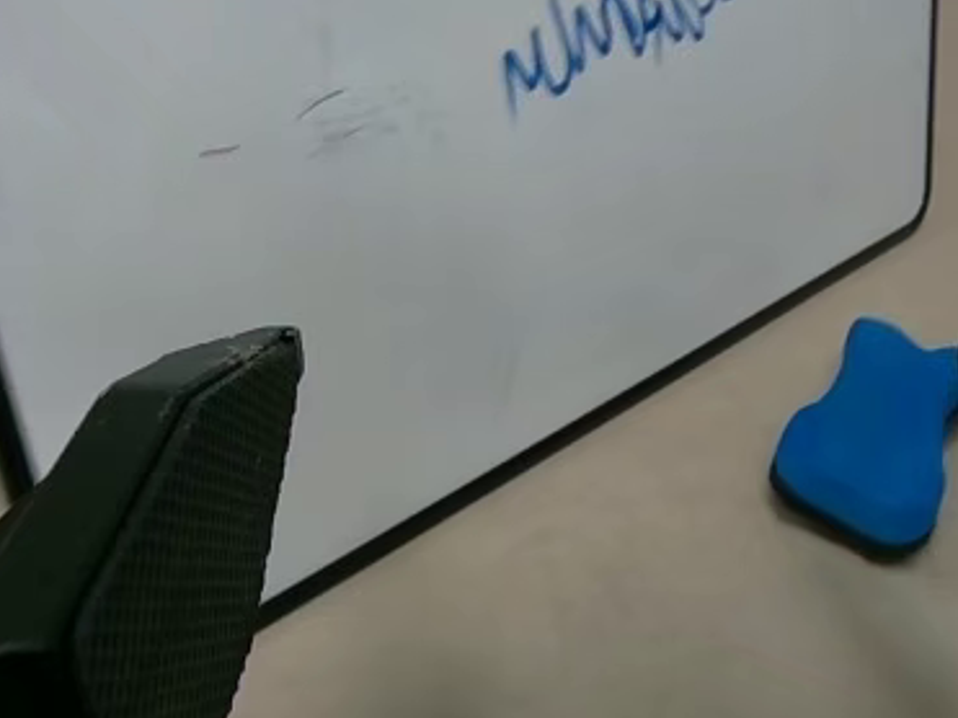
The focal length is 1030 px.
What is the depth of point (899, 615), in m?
0.189
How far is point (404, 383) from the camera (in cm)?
18.5
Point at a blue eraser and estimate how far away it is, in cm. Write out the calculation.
Location: (858, 453)
Opposite edges: (801, 410), (940, 458)
Span in the image = √((940 − 801)² + (458 − 410)²) = 147 px
Physical span ≈ 2.9 cm
Distance from the camera = focal length × physical span ÷ span in the image = 1030 × 2.9 ÷ 147 = 20.3 cm
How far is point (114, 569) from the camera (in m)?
0.062
